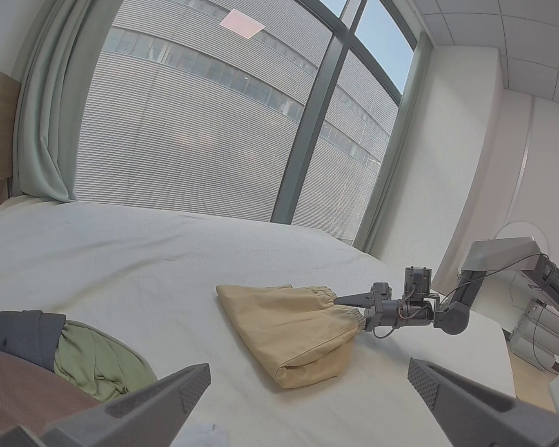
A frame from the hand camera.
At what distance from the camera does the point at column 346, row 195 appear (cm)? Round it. Approx. 190 centimetres.
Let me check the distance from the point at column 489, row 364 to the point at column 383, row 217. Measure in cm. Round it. Approx. 181 centimetres.
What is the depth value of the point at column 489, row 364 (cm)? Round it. Approx. 34 centimetres.
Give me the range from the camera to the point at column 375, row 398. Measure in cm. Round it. Approx. 24 centimetres.
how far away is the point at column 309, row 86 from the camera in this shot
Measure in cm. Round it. Approx. 145 centimetres.
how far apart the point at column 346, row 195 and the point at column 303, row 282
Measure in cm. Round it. Approx. 146 centimetres.
